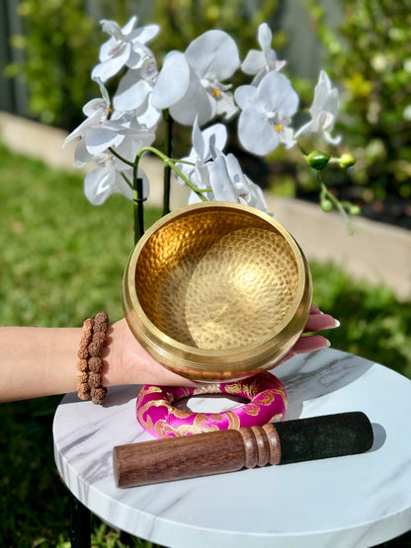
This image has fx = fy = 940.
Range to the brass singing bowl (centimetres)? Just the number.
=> 76.1
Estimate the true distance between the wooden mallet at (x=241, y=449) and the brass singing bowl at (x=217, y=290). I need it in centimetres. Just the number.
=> 14.2
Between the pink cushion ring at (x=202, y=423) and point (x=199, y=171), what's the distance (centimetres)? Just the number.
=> 20.2
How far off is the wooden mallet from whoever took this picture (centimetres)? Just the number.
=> 67.7
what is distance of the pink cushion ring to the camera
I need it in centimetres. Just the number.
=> 71.5
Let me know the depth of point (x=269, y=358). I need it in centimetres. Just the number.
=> 68.7
